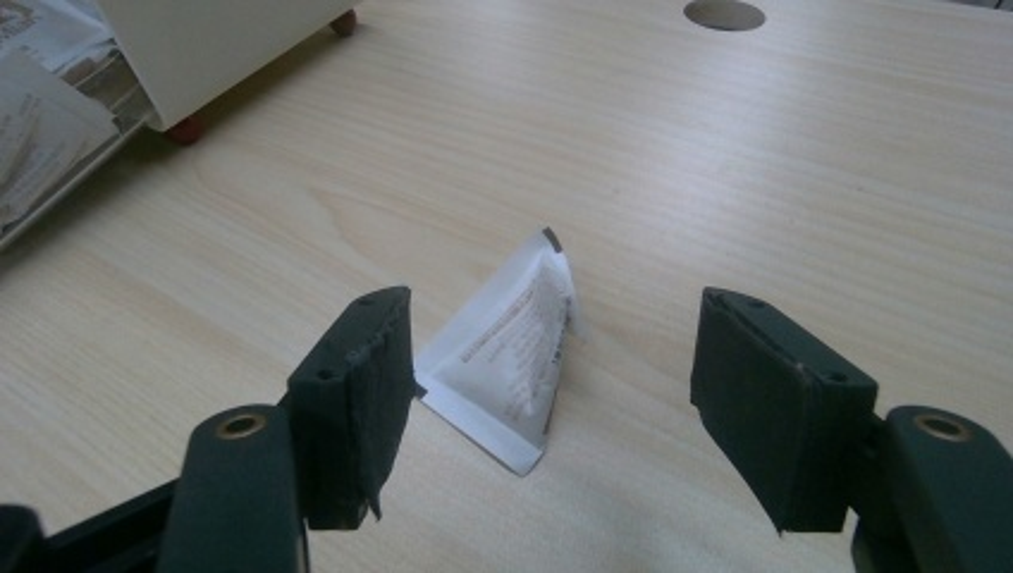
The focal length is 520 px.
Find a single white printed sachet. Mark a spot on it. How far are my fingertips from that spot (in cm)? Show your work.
Where the fingertips would meet: pixel (546, 316), depth ≈ 11.2 cm
Single white printed sachet: pixel (510, 359), depth ≈ 15.7 cm
Forward = object depth − fingertip depth = 15.7 − 11.2 = 4.5 cm
Right of the fingertips ≈ -0.7 cm
Down from the fingertips ≈ 1.6 cm
Total distance = √(forward² + right² + down²) = √(4.5² + (-0.7)² + 1.6²) = 4.8 cm
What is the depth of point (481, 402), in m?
0.15
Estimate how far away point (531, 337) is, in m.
0.16
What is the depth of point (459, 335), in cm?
16.7
